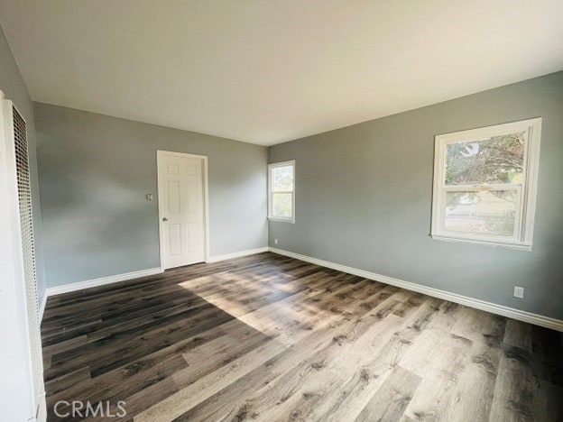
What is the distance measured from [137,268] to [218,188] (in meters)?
1.92

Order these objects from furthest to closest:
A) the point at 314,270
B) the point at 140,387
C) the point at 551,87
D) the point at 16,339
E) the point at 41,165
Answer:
the point at 314,270, the point at 41,165, the point at 551,87, the point at 140,387, the point at 16,339

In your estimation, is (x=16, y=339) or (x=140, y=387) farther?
(x=140, y=387)

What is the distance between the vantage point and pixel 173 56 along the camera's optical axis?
190 centimetres

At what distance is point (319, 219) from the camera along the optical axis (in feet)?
13.9

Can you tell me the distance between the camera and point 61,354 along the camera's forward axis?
1851mm

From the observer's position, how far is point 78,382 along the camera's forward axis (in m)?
1.57

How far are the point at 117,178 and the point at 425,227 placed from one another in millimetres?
4410

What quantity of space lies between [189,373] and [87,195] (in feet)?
9.40

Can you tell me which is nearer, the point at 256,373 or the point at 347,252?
the point at 256,373

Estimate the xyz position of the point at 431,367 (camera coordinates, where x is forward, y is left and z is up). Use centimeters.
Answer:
(173, -115, -120)

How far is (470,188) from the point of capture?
8.63 ft

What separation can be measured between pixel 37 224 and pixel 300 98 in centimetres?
335

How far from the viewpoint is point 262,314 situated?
8.16 ft

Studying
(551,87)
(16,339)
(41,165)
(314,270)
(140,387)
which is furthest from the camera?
(314,270)

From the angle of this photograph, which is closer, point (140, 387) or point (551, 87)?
point (140, 387)

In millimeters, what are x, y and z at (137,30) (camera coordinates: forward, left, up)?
(1606, 1025, 1288)

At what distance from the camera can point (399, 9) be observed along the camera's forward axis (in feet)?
4.71

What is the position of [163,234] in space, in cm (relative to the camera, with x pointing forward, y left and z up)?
(382, 199, -40)

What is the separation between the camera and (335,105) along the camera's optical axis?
9.62ft

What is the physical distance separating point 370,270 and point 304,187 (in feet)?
6.32

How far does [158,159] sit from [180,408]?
11.1 feet

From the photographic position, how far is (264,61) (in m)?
1.97
